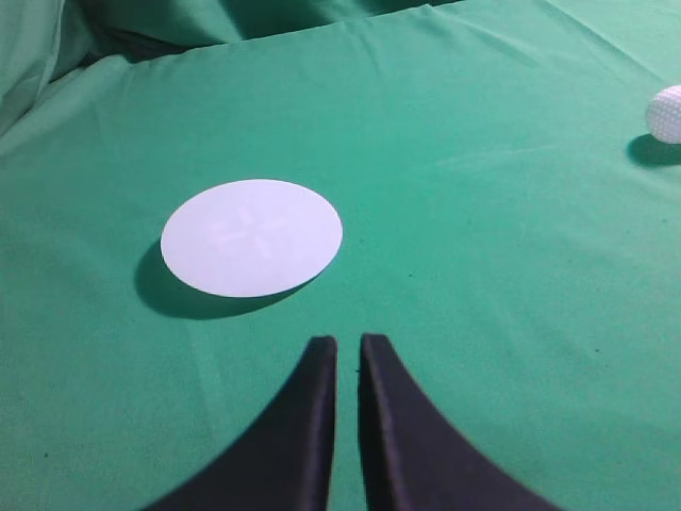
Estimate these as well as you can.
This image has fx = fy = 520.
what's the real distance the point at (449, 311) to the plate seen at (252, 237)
In the real scene, the point at (449, 311) and the plate seen at (252, 237) are separated by 137 millimetres, point to point.

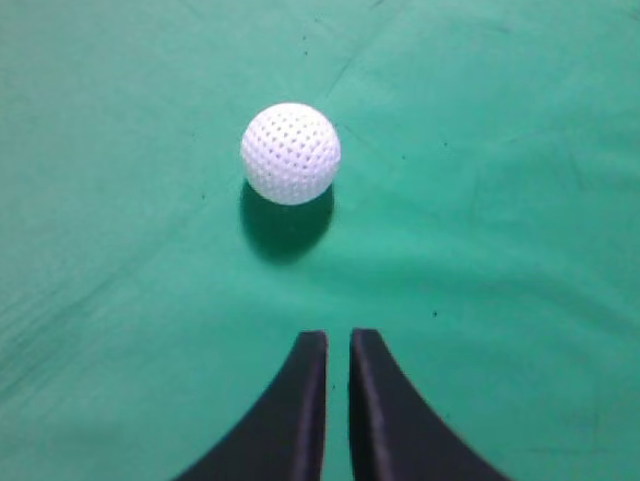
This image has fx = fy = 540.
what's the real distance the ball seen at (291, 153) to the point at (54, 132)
In the real scene, the ball seen at (291, 153) and the point at (54, 132) are separated by 119 millimetres, point to point.

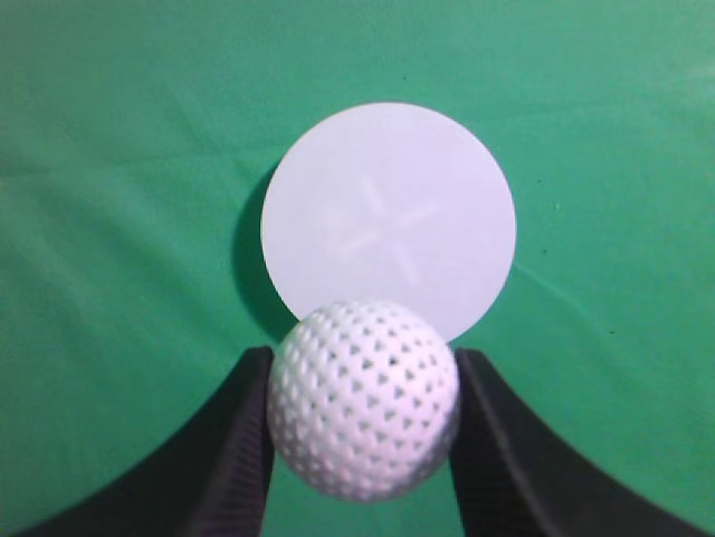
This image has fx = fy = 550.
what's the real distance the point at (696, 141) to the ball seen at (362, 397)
In the real scene, the point at (696, 141) and the ball seen at (362, 397) are separated by 229 millimetres, point to point.

